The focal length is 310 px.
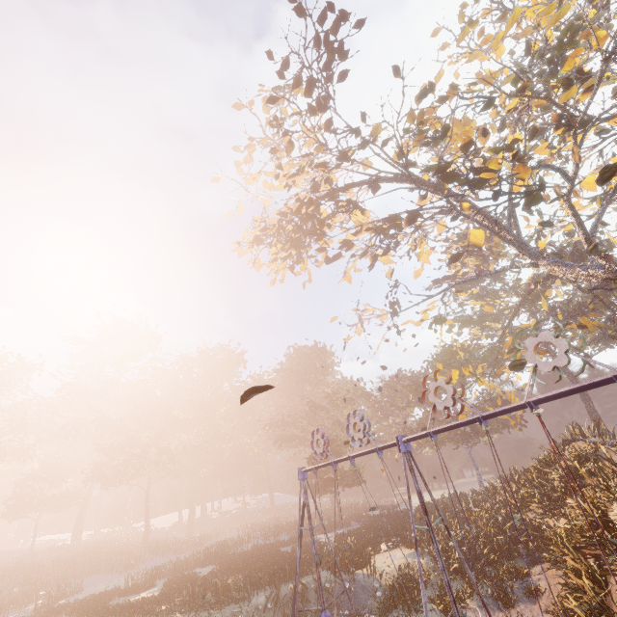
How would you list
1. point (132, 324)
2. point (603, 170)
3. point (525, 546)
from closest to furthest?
point (603, 170), point (525, 546), point (132, 324)

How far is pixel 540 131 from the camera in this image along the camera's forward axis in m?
17.9

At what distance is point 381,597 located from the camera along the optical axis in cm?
1403

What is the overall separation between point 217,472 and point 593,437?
80368 mm

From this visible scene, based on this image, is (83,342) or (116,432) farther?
(83,342)

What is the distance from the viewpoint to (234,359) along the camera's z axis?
71.2 m

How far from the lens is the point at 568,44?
14812 millimetres

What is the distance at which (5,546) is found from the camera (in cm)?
6147

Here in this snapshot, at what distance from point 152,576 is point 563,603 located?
29928 mm

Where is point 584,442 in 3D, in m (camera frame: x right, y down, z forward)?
(16.28, 7.87, 18.19)

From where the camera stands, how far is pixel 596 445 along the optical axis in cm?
1717

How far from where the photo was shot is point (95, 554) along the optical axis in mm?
40906

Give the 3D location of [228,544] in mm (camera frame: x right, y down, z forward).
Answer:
(-8497, 24880, 32562)

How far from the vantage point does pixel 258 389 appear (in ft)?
5.78

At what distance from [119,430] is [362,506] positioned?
41118 millimetres

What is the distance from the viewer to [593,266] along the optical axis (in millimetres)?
13797

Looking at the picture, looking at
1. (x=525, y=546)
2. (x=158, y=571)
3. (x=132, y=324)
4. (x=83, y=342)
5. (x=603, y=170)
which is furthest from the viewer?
(x=132, y=324)

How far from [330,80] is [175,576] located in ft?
116

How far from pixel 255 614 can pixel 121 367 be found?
192 feet

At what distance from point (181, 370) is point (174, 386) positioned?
340 cm

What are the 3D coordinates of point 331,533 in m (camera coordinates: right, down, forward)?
(2.29, 22.75, 31.17)

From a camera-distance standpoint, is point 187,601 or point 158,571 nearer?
point 187,601

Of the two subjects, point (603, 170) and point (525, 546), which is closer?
point (603, 170)
